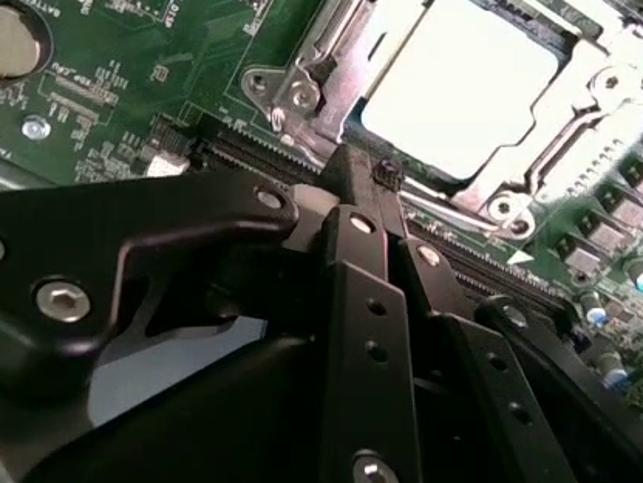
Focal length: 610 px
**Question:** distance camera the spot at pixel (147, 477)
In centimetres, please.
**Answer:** 6.2 centimetres

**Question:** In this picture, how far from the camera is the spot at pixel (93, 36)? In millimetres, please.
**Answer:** 166 millimetres

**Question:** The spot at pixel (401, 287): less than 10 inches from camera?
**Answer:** yep

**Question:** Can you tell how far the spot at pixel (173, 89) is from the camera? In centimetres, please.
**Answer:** 17.4 centimetres

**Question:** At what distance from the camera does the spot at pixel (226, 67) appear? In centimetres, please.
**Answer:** 17.0 centimetres

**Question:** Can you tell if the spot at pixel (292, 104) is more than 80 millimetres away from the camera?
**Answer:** yep

